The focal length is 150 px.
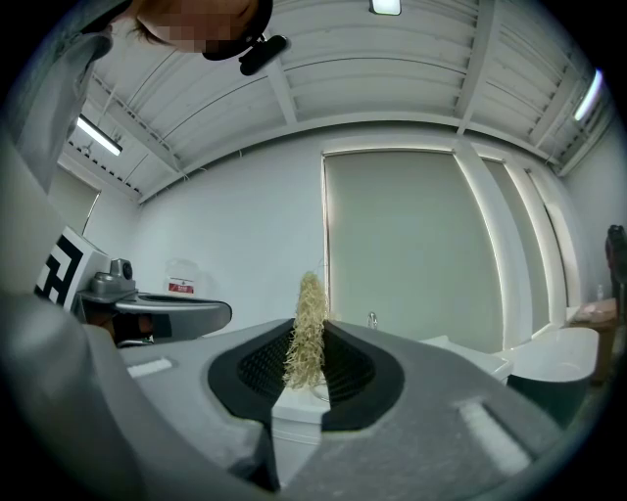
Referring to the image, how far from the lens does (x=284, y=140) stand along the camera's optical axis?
4.695 ft

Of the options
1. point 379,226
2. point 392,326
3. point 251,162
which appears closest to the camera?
point 392,326

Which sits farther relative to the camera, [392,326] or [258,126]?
[258,126]

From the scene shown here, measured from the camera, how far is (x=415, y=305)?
2.744 feet

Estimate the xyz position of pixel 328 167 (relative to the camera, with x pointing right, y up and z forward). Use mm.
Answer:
(161, 783, 1349)

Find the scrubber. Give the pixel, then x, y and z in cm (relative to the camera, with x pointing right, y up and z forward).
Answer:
(308, 329), at (-0.3, -5.4, 8.9)

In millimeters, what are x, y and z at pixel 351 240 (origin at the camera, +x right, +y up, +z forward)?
(289, 52, 1078)

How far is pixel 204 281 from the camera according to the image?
42.96 inches

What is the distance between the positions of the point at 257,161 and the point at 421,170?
168.1 cm

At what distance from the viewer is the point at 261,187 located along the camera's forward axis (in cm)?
127.7

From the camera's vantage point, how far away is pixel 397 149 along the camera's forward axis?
4.053 ft

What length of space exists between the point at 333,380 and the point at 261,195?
4.515 ft

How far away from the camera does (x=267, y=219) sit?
114.2 cm

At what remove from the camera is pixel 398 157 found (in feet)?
4.06

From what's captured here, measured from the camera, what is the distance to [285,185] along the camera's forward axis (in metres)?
1.22

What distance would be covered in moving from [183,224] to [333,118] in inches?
77.78

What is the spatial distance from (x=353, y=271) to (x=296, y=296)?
0.42 m

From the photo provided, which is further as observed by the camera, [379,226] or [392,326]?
[379,226]
